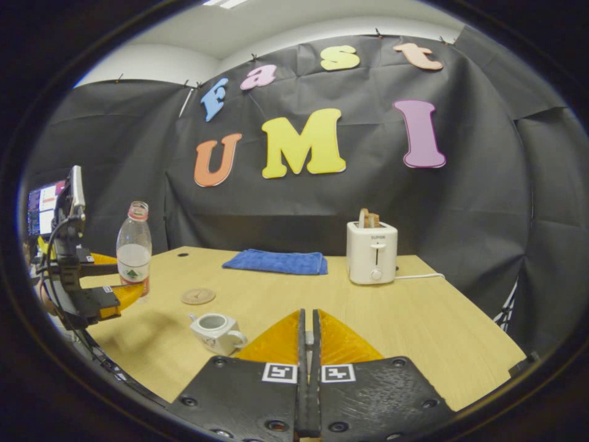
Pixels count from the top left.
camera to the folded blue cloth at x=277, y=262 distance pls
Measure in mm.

~654 millimetres

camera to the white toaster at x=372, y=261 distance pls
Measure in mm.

~450 millimetres

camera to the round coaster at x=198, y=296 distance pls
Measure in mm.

~408 millimetres

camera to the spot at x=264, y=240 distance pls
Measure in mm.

~822 millimetres

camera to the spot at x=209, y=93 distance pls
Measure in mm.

~1006 millimetres

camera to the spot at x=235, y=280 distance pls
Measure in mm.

~540 millimetres

